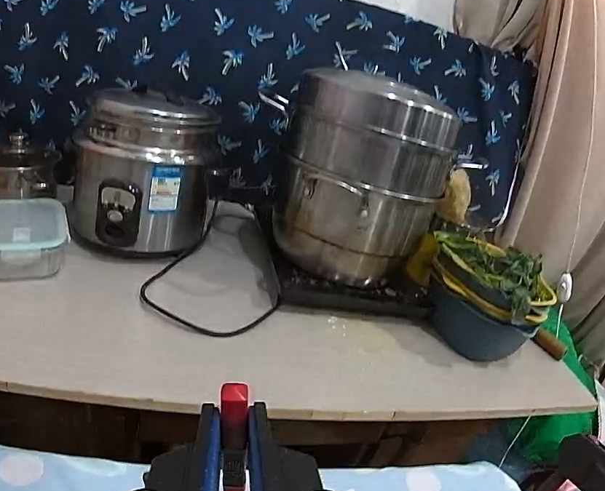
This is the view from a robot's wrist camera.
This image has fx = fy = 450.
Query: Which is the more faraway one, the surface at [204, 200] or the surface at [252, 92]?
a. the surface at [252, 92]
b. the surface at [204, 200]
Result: a
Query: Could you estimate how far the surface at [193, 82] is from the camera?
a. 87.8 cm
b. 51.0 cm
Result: a
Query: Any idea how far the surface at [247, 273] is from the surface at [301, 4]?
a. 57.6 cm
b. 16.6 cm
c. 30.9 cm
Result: a
